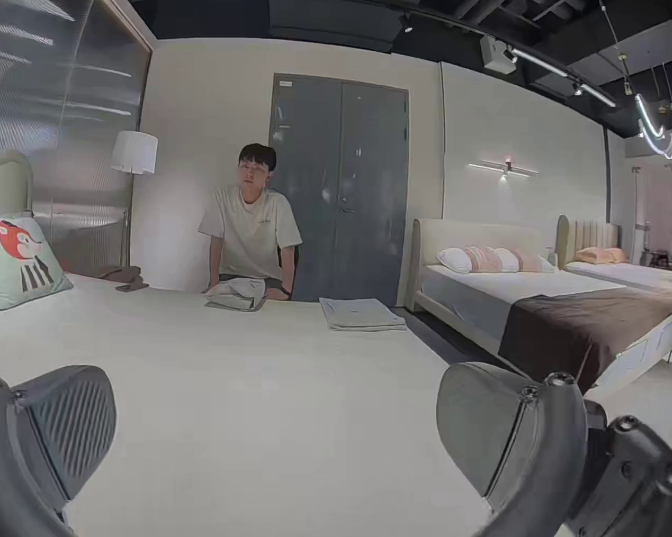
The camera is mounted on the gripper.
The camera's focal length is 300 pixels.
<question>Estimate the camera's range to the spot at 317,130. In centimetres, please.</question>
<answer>Roughly 270.7 cm.</answer>
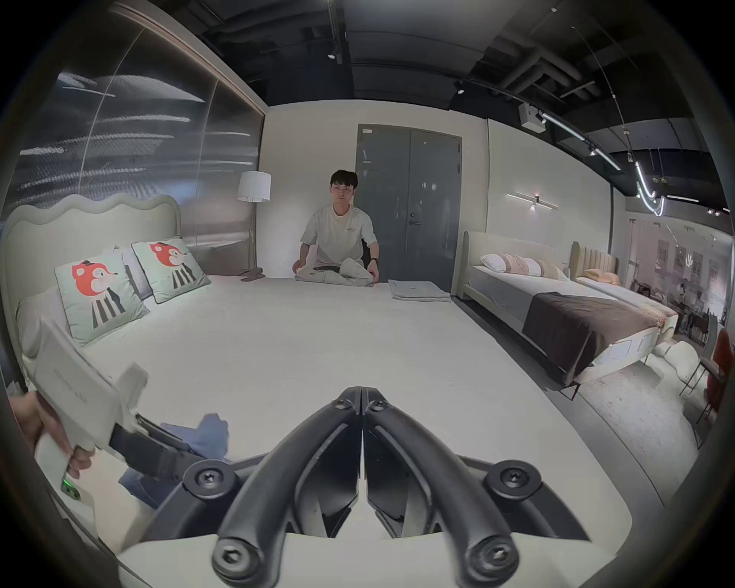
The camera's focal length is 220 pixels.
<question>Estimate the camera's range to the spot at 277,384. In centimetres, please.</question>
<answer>Roughly 41.4 cm.</answer>
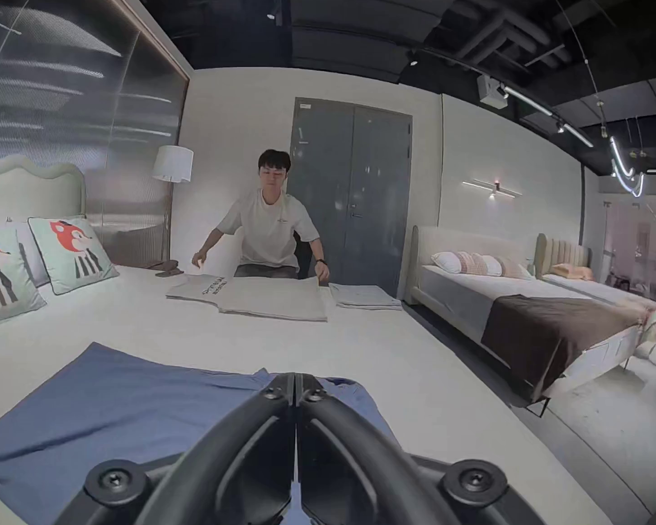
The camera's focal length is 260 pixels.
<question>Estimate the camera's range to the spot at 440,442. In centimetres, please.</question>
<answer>Roughly 35.3 cm.</answer>
